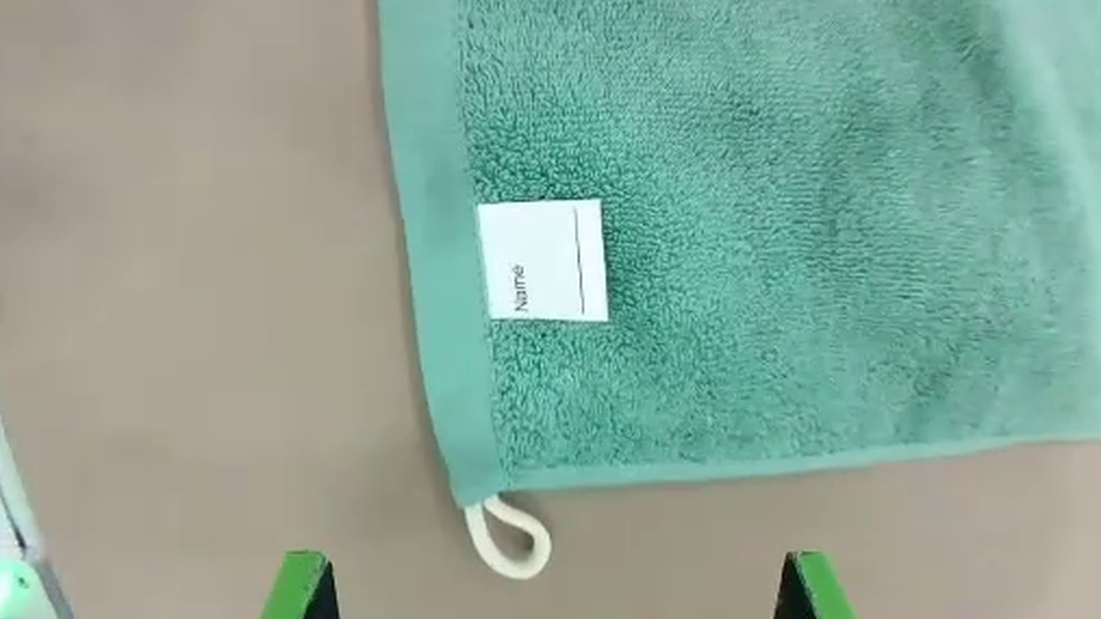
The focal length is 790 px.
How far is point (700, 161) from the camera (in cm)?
18.9
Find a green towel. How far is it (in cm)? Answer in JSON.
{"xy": [808, 98], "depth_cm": 18.3}
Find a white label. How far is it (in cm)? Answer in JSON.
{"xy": [541, 257], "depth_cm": 19.8}
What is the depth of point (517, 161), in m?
0.187
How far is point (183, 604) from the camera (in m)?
0.244
